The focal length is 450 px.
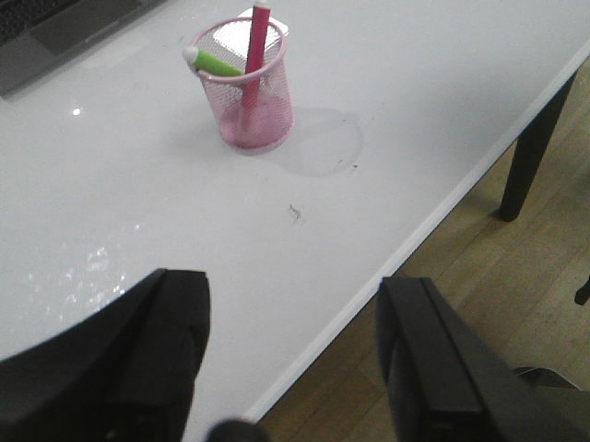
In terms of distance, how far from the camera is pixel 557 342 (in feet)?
3.305

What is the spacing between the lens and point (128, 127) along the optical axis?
0.499 m

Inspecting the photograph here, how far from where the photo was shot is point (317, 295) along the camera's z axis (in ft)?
1.197

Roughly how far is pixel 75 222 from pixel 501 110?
0.427 m

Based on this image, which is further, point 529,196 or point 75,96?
point 529,196

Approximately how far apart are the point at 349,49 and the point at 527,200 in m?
0.894

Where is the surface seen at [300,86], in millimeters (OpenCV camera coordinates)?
(5, -127, 502)

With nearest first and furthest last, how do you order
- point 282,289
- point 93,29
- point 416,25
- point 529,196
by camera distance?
1. point 282,289
2. point 416,25
3. point 93,29
4. point 529,196

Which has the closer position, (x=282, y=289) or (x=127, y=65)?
(x=282, y=289)

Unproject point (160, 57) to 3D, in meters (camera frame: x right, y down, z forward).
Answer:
(-0.167, -0.177, 0.561)

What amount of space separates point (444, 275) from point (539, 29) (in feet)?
2.397

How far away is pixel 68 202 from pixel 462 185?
376mm

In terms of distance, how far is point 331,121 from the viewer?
0.468 metres

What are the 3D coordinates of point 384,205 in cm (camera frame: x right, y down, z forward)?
(7.9, 0.5, 40.3)

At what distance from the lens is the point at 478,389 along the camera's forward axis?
0.243 feet

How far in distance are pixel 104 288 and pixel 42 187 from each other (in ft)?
0.490

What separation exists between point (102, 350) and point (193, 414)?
0.283 m

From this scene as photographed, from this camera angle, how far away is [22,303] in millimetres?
393

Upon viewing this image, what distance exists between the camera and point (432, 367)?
0.081m

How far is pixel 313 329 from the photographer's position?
35.0cm

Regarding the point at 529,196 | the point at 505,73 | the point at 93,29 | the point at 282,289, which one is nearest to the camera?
the point at 282,289

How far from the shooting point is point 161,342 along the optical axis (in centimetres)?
8.8

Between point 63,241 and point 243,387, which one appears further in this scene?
point 63,241
